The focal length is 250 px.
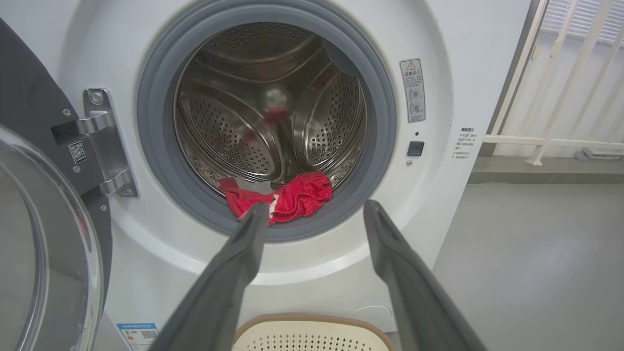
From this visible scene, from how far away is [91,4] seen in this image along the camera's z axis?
20.9cm

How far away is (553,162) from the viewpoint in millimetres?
1334

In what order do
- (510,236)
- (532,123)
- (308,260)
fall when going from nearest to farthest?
(308,260) < (510,236) < (532,123)

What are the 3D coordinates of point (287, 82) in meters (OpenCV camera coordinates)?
(-0.061, -0.233, 0.604)

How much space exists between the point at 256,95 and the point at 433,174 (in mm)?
468

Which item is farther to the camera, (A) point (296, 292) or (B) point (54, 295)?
(A) point (296, 292)

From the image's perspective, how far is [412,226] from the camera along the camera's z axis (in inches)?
15.28

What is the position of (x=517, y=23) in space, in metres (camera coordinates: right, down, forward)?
(0.239, -0.176, 0.261)

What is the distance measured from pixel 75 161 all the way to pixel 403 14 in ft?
1.22

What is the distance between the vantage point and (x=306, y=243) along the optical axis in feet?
1.32

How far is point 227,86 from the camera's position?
595mm

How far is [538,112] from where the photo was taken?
1.25 metres

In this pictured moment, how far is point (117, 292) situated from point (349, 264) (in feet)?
1.21

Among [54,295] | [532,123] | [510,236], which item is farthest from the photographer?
[532,123]

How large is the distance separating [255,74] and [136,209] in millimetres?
405

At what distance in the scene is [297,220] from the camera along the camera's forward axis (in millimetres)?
411

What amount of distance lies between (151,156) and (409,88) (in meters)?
0.33

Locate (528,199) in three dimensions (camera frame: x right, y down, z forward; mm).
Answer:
(1013, 112, 1093)

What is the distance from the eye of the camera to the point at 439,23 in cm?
25.3

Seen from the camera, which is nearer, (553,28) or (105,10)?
(105,10)

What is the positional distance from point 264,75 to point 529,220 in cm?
114.9

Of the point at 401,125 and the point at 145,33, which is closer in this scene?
the point at 145,33

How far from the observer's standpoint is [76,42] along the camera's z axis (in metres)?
0.22
